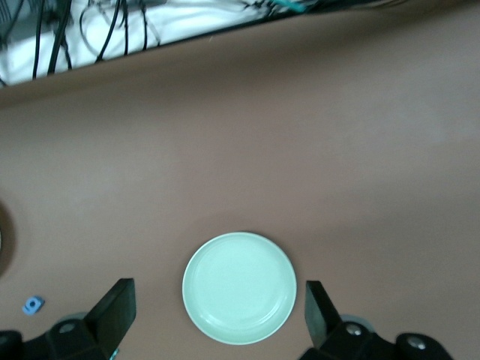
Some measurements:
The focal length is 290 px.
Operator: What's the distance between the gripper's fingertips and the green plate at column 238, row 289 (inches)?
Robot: ~15.1 inches
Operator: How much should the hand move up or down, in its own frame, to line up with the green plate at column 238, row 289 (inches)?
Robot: 6.9 inches down
